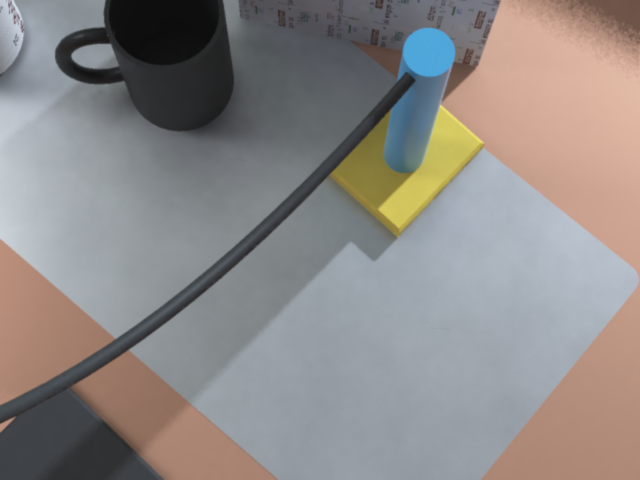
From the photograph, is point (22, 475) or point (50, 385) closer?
point (50, 385)

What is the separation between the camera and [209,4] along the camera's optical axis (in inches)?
33.16

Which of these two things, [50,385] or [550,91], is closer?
[50,385]

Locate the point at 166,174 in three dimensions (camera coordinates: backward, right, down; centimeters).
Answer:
(-89.7, -9.9, -4.2)

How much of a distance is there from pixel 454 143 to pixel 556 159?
0.070 m

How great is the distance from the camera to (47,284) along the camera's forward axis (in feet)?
2.886

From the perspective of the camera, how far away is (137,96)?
0.862 metres

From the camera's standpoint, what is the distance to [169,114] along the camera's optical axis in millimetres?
870

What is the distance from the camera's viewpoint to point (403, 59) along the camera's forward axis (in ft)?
2.341

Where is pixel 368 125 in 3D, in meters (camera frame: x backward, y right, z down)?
(-0.719, 0.025, -0.059)

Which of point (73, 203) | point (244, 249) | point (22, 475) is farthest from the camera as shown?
point (73, 203)

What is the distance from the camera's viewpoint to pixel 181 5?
34.21 inches

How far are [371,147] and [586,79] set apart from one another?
0.153m

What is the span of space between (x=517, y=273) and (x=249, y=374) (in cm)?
18.3

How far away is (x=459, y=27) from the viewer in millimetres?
859

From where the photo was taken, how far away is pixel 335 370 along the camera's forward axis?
2.851 feet

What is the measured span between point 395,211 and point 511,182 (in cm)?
8.2
